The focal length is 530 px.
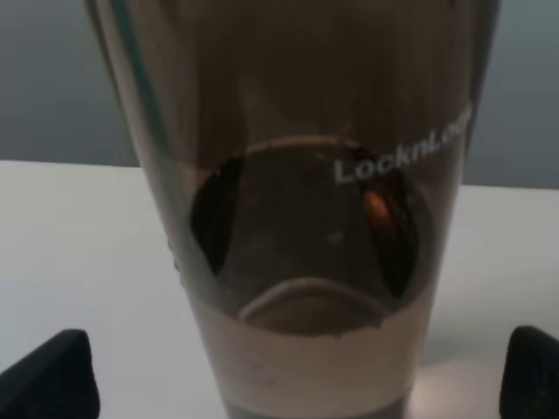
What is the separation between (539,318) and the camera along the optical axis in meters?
0.235

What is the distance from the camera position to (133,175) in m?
0.304

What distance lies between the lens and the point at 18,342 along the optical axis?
9.29 inches

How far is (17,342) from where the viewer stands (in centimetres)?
23.6

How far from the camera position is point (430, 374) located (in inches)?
8.76

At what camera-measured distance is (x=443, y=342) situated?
0.231m

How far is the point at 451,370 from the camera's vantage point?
0.223m
